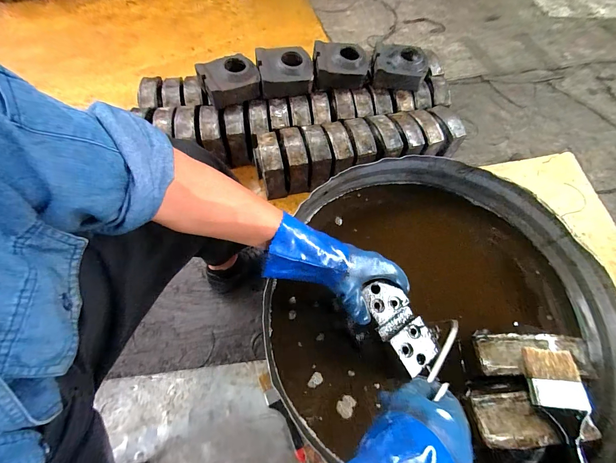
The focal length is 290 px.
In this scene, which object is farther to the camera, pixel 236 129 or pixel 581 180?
pixel 581 180

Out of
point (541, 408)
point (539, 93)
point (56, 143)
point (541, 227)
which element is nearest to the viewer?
point (56, 143)

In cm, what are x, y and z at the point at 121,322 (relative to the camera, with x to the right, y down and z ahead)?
(-28.5, 13.9, 44.0)

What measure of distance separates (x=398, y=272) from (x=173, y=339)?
0.661 metres

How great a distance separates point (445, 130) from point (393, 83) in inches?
9.98

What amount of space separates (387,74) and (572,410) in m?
1.020

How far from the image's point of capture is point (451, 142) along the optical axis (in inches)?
40.15

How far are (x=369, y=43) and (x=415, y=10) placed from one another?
56.8 cm

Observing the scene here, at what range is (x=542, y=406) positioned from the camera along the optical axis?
38.3 cm

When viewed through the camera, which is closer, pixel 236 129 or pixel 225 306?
pixel 225 306

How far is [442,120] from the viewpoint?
3.353 feet

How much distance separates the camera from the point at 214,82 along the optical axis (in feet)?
3.081

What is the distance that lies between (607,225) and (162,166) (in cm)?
145.0

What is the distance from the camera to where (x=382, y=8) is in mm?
1679

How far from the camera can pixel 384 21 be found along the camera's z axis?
5.295 ft

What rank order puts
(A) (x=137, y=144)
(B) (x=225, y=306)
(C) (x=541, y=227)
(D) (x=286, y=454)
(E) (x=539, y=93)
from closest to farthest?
(A) (x=137, y=144)
(C) (x=541, y=227)
(D) (x=286, y=454)
(B) (x=225, y=306)
(E) (x=539, y=93)

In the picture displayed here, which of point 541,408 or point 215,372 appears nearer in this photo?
point 541,408

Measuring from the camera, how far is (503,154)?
1200 millimetres

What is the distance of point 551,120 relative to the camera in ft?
4.308

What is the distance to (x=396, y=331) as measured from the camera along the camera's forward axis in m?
0.446

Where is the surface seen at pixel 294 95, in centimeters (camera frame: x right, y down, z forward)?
(-4.8, -49.2, 104.2)

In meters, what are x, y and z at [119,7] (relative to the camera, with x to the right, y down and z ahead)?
(-1.090, -1.293, 1.660)

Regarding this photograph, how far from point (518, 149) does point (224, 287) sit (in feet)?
4.257
